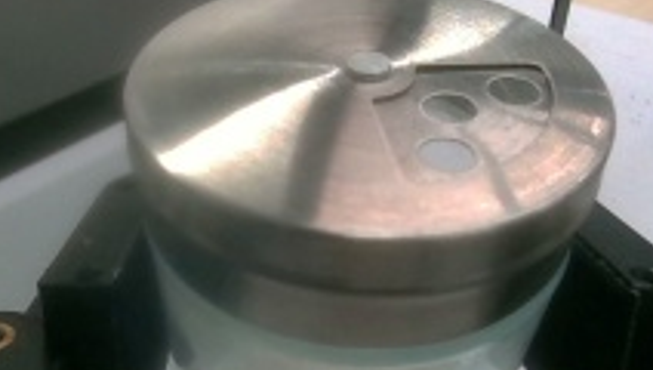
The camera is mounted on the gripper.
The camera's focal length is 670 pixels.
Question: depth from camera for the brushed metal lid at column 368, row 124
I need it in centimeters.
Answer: 5.5 centimeters

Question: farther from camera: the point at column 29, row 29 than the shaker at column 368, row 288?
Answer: yes

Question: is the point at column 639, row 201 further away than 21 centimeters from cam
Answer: yes

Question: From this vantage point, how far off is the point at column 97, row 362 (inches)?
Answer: 2.7 inches

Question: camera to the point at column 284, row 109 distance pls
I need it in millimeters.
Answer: 56 millimeters

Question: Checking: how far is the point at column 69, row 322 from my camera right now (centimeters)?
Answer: 6.7 centimeters

